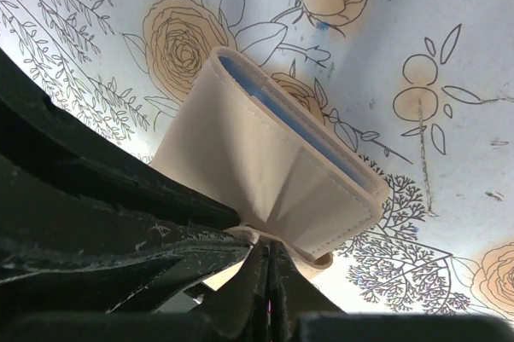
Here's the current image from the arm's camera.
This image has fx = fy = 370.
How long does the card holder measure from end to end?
8 centimetres.
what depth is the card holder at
13 centimetres.
